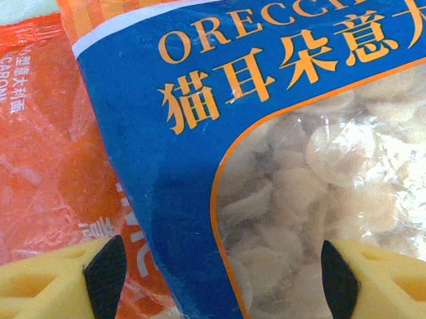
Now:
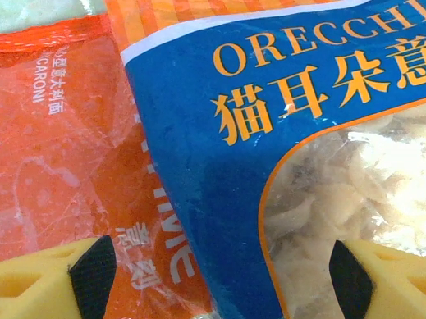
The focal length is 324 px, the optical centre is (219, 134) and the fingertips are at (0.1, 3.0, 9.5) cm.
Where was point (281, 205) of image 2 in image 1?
[235, 193]
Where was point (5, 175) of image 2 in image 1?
out of view
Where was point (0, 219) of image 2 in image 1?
out of view
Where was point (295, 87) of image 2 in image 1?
[240, 71]
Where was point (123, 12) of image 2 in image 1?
[71, 6]
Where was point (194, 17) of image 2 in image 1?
[140, 6]
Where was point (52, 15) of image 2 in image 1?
[22, 14]
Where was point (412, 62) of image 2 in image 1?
[361, 38]
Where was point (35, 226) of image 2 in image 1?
[0, 225]
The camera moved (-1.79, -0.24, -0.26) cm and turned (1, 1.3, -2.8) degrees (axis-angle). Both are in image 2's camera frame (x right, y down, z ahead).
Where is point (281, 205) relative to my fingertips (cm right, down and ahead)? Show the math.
Match in image 1: (235, 193)
Lens distortion: small
Without the rotation = (235, 193) rotated by (-1, -1.3, 2.8) degrees = (225, 199)
Parallax in x = 225 - 281 = -56 px
Pixels from centre = 225 - 219 = 6 px
Depth = (focal length × move right - pixels from centre × move ahead) / parallax = (324 × (-1.79) - 6 × (-0.26)) / (-56) = (-579.96 - (-1.56)) / (-56) = -578.4 / (-56) = 10.3 cm
Right of the camera = (x - centre x) × depth / focal length = (281 - 219) × 10.3 / 324 = 2.0 cm
Down from the camera = (y - centre y) × depth / focal length = (205 - 134) × 10.3 / 324 = 2.3 cm
Offset = (right, down, depth) - fingertips = (2.0, 2.3, 10.3) - (0.1, 3.0, 9.5) = (1.9, -0.7, 0.8) cm
If I closed now, would that point be between the fingertips? maybe
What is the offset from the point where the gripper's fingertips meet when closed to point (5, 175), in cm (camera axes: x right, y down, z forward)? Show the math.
Match in image 1: out of view, so can't triangulate
Depth ≈ 12.6 cm
Right of the camera ≈ -8.5 cm
Down from the camera ≈ 1.6 cm
Offset = (right, down, depth) - fingertips = (-8.5, 1.6, 12.6) - (0.1, 3.0, 9.5) = (-8.6, -1.4, 3.1) cm
If I closed now, would that point be between the fingertips? no
